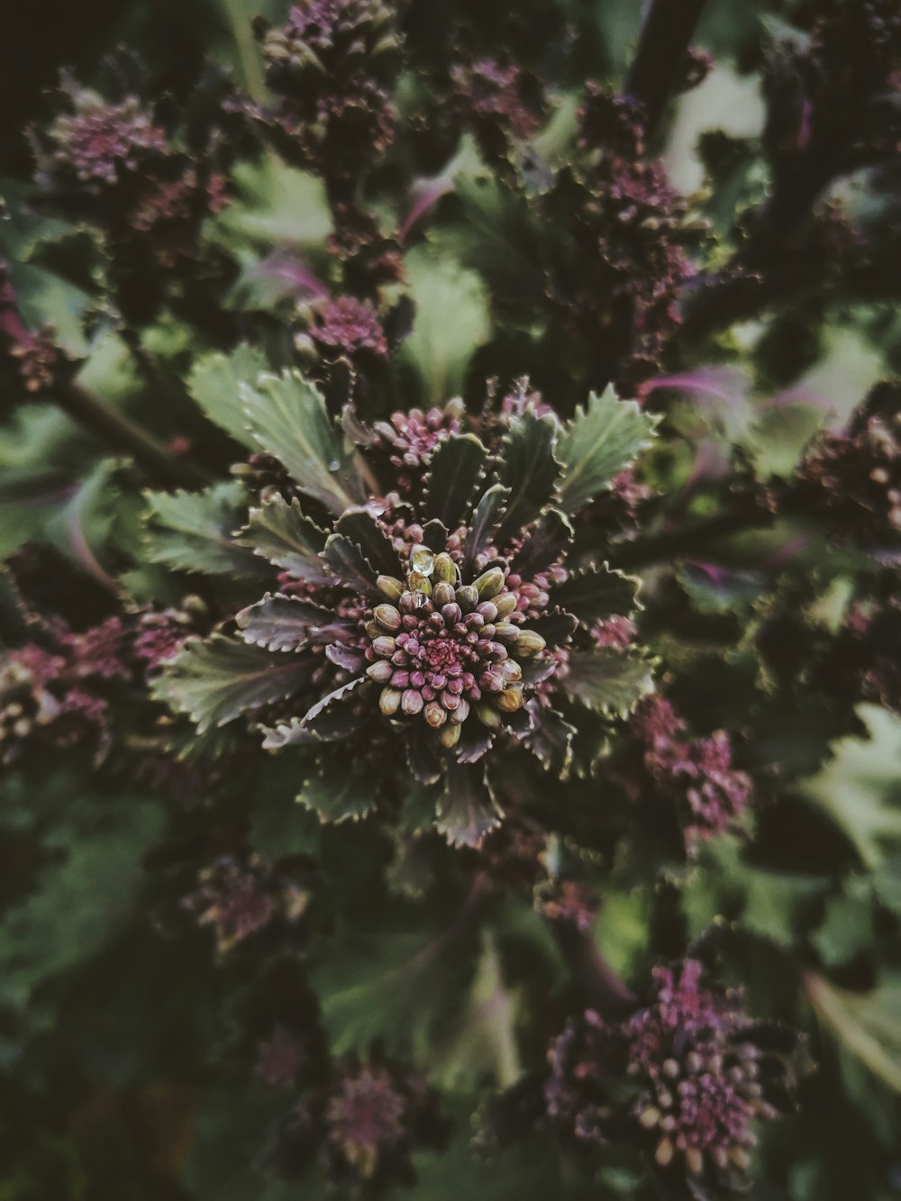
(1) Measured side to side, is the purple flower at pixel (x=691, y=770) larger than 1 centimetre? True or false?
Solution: True.
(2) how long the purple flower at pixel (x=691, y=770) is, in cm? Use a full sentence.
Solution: Physically, the purple flower at pixel (x=691, y=770) is about 4.3 centimetres in length.
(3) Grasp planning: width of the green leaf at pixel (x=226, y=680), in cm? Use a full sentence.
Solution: The physical width of the green leaf at pixel (x=226, y=680) comes out to 1.8 centimetres.
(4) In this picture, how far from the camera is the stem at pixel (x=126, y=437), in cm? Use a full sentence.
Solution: In camera coordinates, the stem at pixel (x=126, y=437) has a depth of 32.5 centimetres.
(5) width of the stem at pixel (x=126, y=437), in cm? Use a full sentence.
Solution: The physical width of the stem at pixel (x=126, y=437) comes out to 1.0 centimetres.
